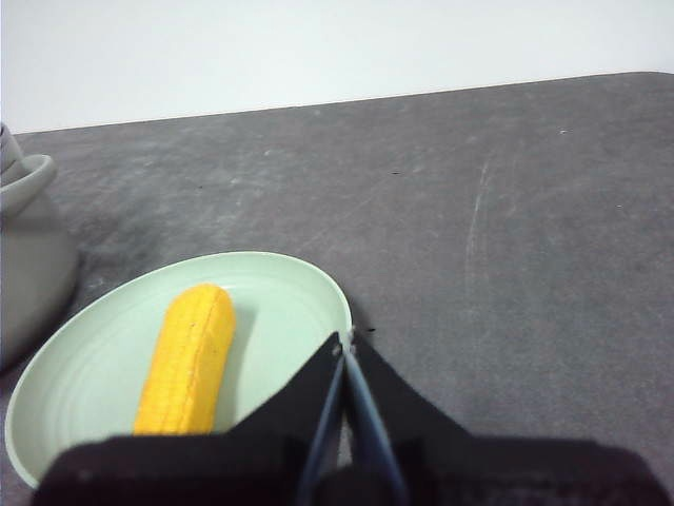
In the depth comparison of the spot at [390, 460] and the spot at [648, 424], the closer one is the spot at [390, 460].
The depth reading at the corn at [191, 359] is ten inches.
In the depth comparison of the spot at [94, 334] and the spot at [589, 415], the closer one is the spot at [589, 415].
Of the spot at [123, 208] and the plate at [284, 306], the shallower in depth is the plate at [284, 306].
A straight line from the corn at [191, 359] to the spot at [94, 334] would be four inches long.
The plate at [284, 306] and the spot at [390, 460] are ten inches apart.
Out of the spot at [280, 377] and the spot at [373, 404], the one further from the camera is the spot at [280, 377].
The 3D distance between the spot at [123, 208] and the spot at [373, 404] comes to twenty inches.
